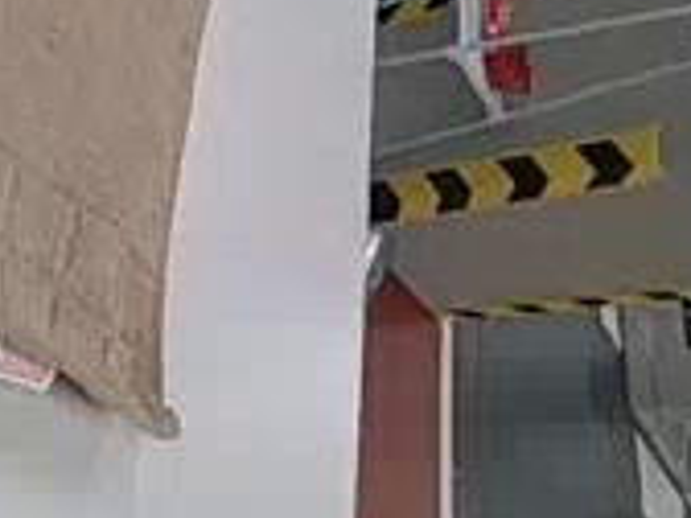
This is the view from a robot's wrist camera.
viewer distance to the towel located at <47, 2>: 1 foot.
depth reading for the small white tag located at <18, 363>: 1 foot.
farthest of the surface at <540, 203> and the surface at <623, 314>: The surface at <623, 314>.
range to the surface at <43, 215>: 1 foot.
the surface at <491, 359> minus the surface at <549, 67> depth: 5 feet.
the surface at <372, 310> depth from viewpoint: 9 feet.
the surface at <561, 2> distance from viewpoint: 8 feet.
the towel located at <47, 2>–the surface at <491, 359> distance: 12 feet.
